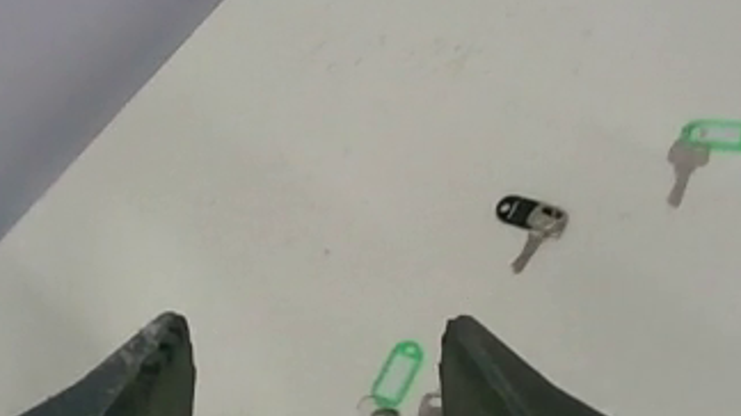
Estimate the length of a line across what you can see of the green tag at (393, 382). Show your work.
Actual span ≈ 4.9 cm
Edge pixels: (379, 408), (415, 342)
Span in the image = sqrt((415 - 379)^2 + (408 - 342)^2) = 75 px
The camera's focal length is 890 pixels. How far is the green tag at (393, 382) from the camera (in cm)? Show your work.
Distance = focal length * actual span / span in the image = 890 * 4.9 / 75 = 58.1 cm
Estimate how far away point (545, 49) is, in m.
0.680
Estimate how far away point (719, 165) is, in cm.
57.3
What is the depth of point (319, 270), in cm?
64.7
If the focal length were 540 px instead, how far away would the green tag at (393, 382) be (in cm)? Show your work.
Distance = focal length * actual span / span in the image = 540 * 4.9 / 75 = 35.3 cm
